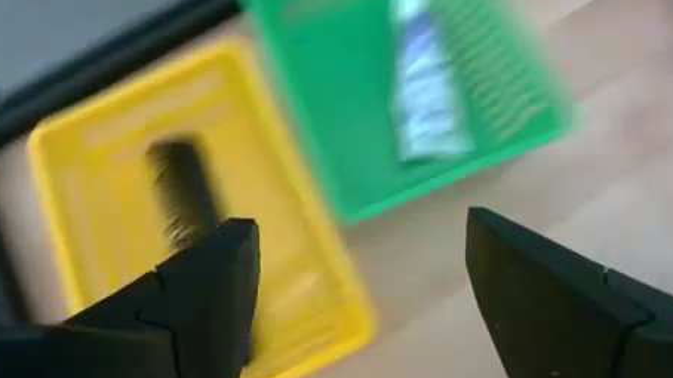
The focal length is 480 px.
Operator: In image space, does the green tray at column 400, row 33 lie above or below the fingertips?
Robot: The green tray at column 400, row 33 appears above the fingertips in the 2D image.
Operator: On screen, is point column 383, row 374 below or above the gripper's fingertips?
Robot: In the photo, point column 383, row 374 is below the gripper's fingertips.
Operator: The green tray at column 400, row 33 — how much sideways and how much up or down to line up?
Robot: Needs 3.8 centimeters right and 2.0 centimeters up to point at the green tray at column 400, row 33.
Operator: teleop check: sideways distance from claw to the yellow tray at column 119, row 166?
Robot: 12.2 centimeters left, roughly.
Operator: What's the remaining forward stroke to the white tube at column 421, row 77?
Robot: Looks like 16.1 centimeters.
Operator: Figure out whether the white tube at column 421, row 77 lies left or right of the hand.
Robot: Pretty sure it's right.
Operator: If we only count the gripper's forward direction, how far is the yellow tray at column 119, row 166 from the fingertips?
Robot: 15.3 centimeters ahead.
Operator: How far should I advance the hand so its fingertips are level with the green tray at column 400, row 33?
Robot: Roughly 18.1 centimeters.
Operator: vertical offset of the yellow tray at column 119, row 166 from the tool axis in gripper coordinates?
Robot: The up/down move of the end effector in its own frame that lines it up with the yellow tray at column 119, row 166 is 5.0 centimeters down.
